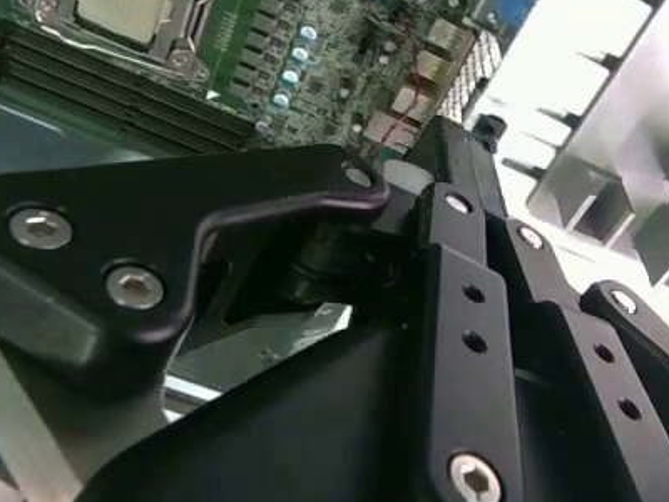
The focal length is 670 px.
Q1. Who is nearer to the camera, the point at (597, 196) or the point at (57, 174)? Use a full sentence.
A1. Depth-wise, of the point at (597, 196) and the point at (57, 174), the nearer is the point at (57, 174).

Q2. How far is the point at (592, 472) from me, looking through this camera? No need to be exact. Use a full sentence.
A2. The scene depth at the point at (592, 472) is 8 centimetres.

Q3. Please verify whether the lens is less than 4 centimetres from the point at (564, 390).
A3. no

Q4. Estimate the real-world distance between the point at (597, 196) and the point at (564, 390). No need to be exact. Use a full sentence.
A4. Measured point to point, the point at (597, 196) and the point at (564, 390) are 31 centimetres apart.

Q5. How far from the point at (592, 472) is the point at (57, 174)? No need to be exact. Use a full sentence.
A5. The distance from the point at (57, 174) to the point at (592, 472) is 8 centimetres.

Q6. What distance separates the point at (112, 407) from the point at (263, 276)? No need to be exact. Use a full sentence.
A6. The direct distance between the point at (112, 407) and the point at (263, 276) works out to 4 centimetres.

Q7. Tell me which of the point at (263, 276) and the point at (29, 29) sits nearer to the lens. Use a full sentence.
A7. The nearer to the camera, of the point at (263, 276) and the point at (29, 29), is the point at (263, 276).

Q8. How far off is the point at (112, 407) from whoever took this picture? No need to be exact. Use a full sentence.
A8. As far as I can tell, the point at (112, 407) is 8 centimetres from the camera.

